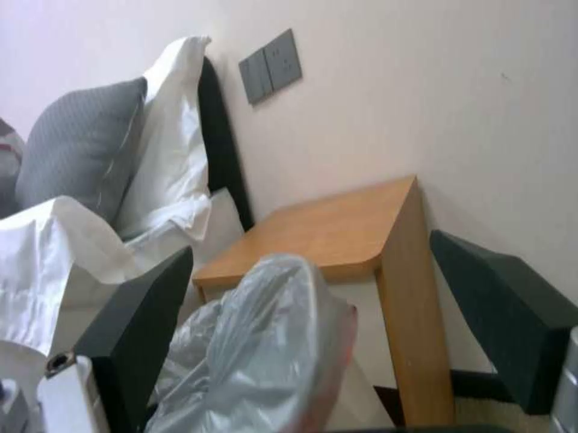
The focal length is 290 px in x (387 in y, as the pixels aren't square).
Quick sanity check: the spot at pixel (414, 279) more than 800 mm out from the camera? no
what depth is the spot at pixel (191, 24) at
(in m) It's about 0.834 m away.
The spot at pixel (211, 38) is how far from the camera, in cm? I'd say 81.1 cm.
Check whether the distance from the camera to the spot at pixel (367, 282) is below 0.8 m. yes
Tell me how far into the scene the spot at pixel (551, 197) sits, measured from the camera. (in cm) 53.9 cm, roughly.
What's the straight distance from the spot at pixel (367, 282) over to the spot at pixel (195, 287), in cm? Close to 39.8 cm.
